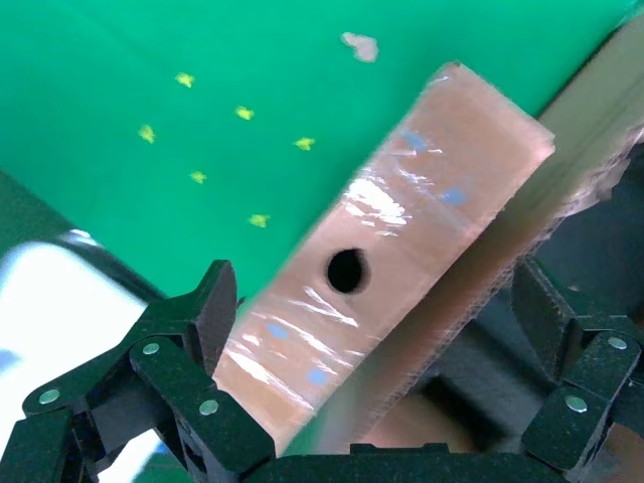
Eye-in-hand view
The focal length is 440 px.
Q1. Say the depth of the surface at column 267, row 92. (Unit: centimetres) Tell me briefly.
A1. Somewhere near 39.3 centimeters.

Q2. Of the two, the carton wall at column 374, row 291 and the surface at column 345, row 35, which is closest to the camera? Tell me briefly.
A2. The carton wall at column 374, row 291, I think.

Q3. What's the camera depth reading for the surface at column 88, row 154? (Unit: centimetres) Tell me briefly.
A3. 43.4 centimeters from the camera.

